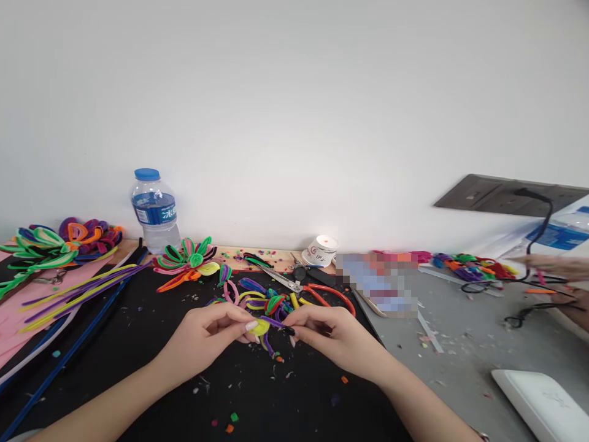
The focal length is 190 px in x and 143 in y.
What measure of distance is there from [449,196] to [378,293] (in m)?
0.28

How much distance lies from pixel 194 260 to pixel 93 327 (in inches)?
6.81

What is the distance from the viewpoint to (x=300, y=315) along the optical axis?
23.4 centimetres

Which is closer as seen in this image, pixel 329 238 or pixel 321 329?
pixel 321 329

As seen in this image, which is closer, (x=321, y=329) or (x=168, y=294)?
(x=321, y=329)

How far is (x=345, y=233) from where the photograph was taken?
0.56 meters

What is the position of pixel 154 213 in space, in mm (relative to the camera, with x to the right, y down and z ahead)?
(-222, -15, 273)

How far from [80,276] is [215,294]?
9.50 inches

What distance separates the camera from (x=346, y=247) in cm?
53.2

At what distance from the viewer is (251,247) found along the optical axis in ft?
1.49

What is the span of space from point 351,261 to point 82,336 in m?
0.55

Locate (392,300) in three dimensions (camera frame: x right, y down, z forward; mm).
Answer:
(179, 199, 402)

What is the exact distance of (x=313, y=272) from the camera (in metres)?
0.41

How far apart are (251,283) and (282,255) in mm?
132

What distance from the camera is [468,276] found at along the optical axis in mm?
502

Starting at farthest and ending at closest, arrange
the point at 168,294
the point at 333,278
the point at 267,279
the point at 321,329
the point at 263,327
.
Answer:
the point at 333,278 > the point at 267,279 > the point at 168,294 > the point at 321,329 > the point at 263,327

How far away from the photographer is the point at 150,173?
245 millimetres

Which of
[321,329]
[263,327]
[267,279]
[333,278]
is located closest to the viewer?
[263,327]

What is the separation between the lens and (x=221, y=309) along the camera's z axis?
0.695ft

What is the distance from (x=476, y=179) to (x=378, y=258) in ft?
0.88

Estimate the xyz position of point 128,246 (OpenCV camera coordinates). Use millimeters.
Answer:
(-354, 73, 356)

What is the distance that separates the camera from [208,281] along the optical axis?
33.2 cm

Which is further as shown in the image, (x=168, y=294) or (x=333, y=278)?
(x=333, y=278)
